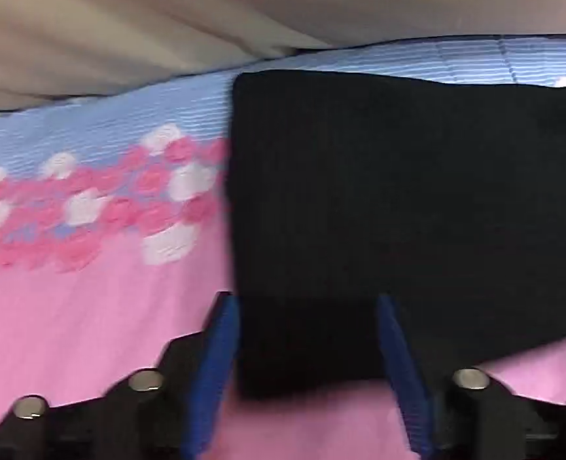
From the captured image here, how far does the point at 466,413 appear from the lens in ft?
0.23

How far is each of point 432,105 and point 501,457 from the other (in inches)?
7.58

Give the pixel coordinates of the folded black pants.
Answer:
(457, 208)

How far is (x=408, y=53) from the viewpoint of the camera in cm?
32.6

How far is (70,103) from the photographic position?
357 millimetres

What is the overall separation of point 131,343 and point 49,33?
0.853ft

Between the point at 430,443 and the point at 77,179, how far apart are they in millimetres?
303

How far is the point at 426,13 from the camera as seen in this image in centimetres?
27.0

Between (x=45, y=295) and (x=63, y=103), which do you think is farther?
(x=63, y=103)

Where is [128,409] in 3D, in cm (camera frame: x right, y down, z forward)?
(-3.1, 3.6, 7.1)

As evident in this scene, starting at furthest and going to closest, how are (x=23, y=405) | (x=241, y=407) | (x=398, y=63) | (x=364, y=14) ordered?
(x=398, y=63)
(x=364, y=14)
(x=241, y=407)
(x=23, y=405)

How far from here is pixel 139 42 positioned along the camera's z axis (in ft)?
0.98

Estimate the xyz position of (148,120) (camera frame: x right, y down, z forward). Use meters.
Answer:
(-0.115, -0.090, 0.321)

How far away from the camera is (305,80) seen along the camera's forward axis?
23.0 cm

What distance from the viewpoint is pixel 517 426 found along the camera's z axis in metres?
0.06

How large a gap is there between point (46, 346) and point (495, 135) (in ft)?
0.91

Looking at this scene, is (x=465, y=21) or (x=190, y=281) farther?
(x=465, y=21)

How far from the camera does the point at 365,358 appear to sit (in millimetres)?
152
